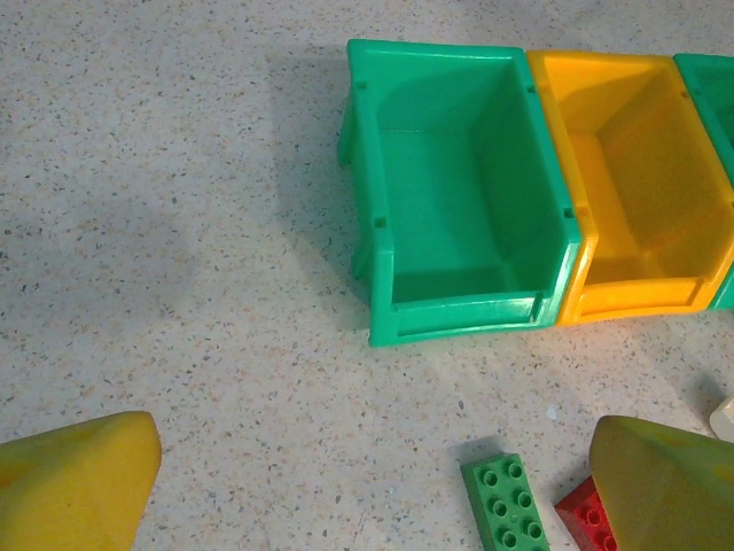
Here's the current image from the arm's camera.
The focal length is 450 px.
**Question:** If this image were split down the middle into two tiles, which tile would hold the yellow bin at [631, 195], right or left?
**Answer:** right

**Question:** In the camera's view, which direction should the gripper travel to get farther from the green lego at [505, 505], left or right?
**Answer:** left

